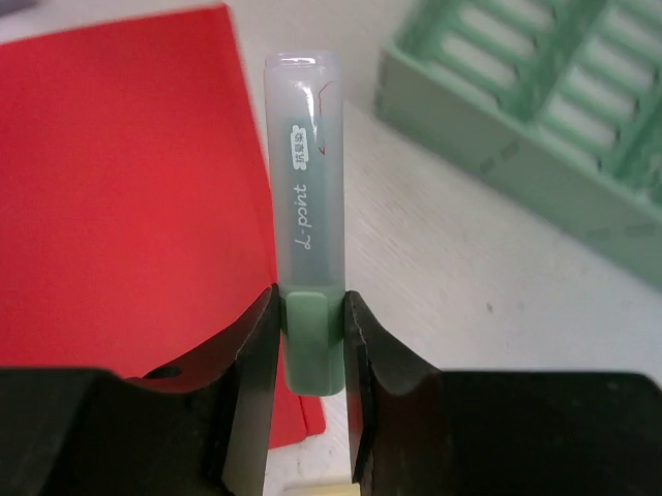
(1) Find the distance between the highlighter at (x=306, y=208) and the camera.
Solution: Somewhere near 12.3 cm.
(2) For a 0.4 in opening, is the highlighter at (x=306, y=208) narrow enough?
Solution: no
